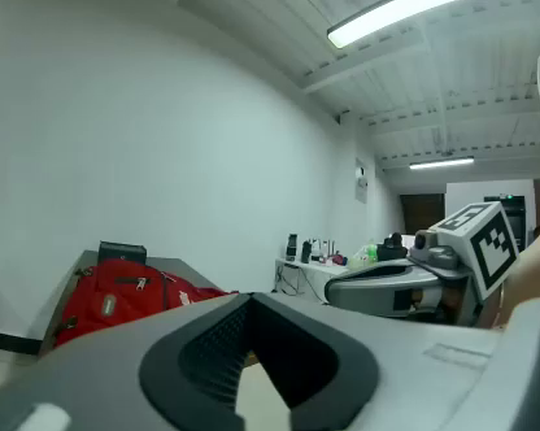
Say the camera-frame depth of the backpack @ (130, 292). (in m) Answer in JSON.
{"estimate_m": 0.35}

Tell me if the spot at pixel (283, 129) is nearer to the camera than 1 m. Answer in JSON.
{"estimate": false}

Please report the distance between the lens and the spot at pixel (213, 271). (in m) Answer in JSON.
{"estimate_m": 1.40}

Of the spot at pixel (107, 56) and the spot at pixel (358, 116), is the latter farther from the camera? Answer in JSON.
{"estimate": true}

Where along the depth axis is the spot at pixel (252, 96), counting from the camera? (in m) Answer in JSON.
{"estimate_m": 1.58}

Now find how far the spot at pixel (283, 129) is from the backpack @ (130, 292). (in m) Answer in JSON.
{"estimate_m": 1.90}

